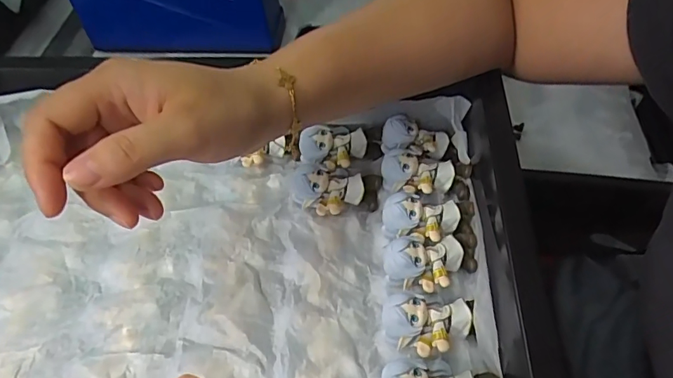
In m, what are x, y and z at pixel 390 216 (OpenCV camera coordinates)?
(0.036, 0.018, 0.315)

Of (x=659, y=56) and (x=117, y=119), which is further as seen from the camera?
(x=659, y=56)

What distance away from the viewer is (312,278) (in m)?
0.312

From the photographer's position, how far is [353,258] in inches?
12.95

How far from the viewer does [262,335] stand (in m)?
0.293

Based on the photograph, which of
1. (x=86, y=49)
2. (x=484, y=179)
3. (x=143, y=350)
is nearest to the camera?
(x=143, y=350)

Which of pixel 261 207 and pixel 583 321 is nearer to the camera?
pixel 261 207

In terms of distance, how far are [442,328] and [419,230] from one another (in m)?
0.071

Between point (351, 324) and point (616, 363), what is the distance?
224 mm

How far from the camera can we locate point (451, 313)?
10.79 inches

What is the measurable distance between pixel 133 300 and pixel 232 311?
0.224ft

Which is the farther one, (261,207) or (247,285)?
(261,207)

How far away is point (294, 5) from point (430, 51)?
28.1 centimetres

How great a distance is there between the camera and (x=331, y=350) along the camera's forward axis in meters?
0.286

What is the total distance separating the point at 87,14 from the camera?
46.1cm

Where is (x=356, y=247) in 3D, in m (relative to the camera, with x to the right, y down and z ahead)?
(0.014, 0.042, 0.334)

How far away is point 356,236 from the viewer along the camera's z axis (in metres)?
0.339

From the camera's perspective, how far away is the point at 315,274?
1.024 feet

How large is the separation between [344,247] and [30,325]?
0.686 feet

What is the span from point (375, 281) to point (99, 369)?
17.7cm

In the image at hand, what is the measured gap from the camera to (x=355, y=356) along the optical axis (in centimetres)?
28.5

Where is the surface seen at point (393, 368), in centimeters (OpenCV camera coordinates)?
(3.1, 9.6, 25.4)

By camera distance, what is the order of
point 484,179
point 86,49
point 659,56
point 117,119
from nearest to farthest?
point 117,119 → point 659,56 → point 484,179 → point 86,49
